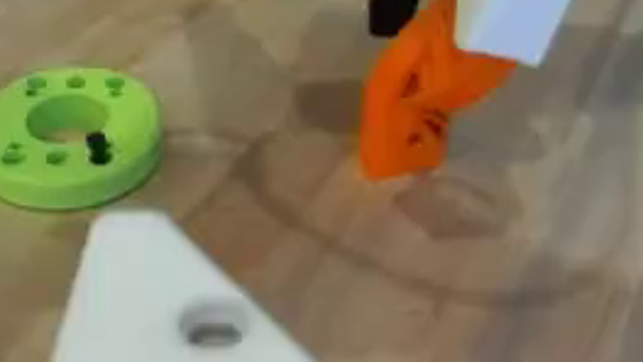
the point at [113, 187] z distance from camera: 40.0 cm
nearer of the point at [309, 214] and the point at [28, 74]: the point at [309, 214]
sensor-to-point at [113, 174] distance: 39.6 cm
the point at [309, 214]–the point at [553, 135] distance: 14.2 cm
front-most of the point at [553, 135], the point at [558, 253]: the point at [558, 253]
